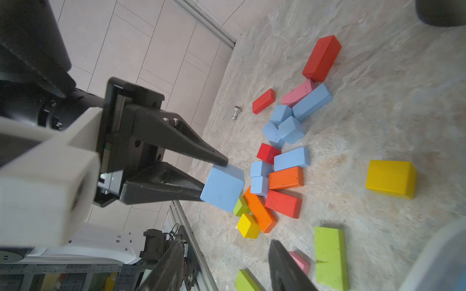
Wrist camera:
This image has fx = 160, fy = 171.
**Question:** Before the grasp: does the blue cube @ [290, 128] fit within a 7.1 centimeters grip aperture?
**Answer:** yes

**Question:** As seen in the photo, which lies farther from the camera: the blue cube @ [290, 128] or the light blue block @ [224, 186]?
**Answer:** blue cube

